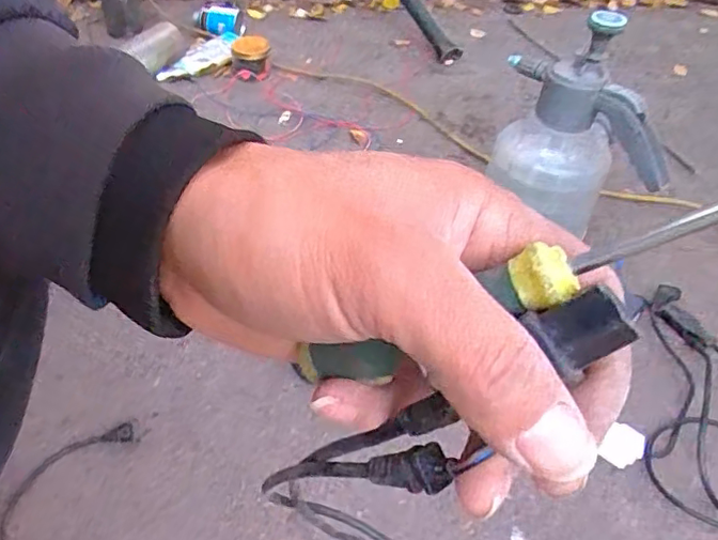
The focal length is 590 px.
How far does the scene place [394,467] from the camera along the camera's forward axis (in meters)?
0.196

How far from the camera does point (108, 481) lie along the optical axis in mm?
609

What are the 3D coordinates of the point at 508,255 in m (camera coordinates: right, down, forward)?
(0.040, -0.004, 0.173)

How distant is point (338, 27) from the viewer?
1.476 metres

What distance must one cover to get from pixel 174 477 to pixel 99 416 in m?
0.124

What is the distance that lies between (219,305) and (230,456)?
532mm

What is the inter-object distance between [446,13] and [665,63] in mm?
549

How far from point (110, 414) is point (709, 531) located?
0.637 metres

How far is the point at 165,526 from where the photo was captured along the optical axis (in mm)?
586

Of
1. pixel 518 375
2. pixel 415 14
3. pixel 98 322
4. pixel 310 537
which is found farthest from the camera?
pixel 415 14

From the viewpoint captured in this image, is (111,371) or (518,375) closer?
(518,375)

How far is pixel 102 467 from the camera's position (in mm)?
621

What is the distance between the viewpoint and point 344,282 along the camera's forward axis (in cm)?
14.1

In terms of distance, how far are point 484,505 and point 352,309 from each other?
72 mm

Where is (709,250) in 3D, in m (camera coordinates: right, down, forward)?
(0.495, -0.029, 0.953)

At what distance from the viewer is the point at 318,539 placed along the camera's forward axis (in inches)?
23.94

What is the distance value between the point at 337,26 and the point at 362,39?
0.075m

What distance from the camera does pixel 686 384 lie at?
0.767 metres

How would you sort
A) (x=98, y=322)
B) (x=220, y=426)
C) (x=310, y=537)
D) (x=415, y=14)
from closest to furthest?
(x=310, y=537) → (x=220, y=426) → (x=98, y=322) → (x=415, y=14)

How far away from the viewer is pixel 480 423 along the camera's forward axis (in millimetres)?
147

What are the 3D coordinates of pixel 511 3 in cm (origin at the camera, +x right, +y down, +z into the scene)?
(37.9, -68.7, 159.5)

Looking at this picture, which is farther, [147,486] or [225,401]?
[225,401]

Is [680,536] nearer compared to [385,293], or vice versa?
[385,293]
